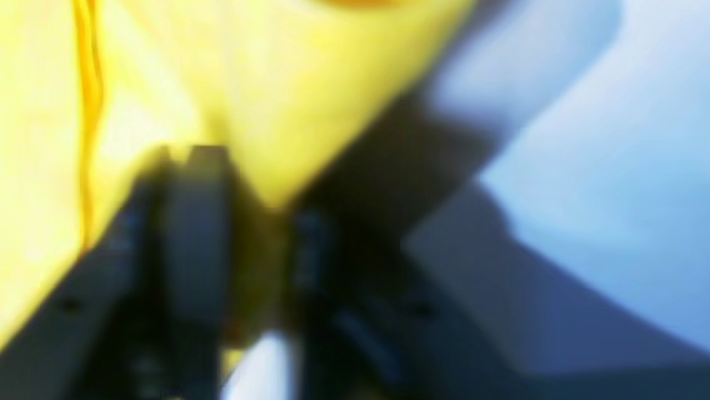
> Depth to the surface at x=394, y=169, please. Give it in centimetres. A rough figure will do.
11 centimetres.
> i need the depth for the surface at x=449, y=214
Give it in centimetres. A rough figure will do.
11 centimetres.
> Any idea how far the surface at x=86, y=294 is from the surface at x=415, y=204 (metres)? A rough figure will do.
0.05 metres.
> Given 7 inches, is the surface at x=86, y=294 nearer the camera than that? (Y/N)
Y.
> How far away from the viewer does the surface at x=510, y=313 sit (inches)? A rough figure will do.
4 inches.
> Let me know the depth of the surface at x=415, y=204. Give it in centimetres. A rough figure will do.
11 centimetres.
